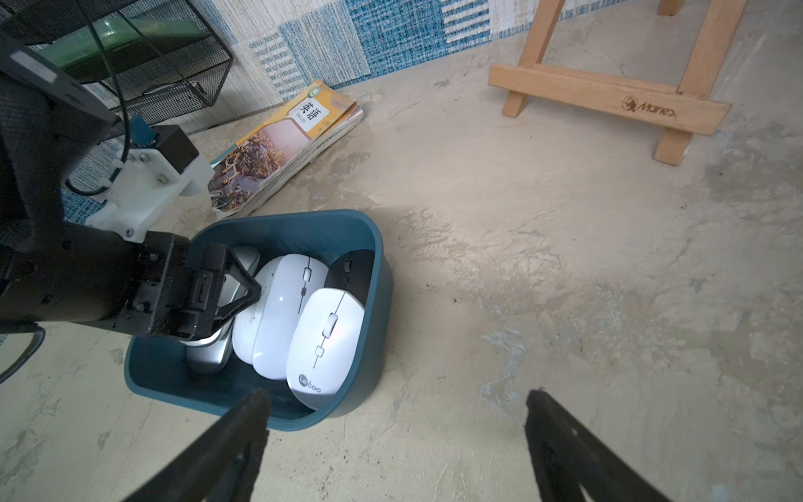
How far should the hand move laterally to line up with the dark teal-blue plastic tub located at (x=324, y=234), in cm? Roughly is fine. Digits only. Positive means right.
-8
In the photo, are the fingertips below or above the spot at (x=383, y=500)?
above
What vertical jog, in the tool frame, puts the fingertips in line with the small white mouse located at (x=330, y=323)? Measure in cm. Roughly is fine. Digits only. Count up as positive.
-5
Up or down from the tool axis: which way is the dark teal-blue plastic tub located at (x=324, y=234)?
down
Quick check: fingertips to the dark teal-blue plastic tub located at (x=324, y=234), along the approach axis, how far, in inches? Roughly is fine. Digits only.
8
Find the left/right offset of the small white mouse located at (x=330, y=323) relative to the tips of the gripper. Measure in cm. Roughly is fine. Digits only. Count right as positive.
-5
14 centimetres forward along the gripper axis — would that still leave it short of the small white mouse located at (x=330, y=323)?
no
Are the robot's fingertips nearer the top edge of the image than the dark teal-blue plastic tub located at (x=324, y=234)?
no
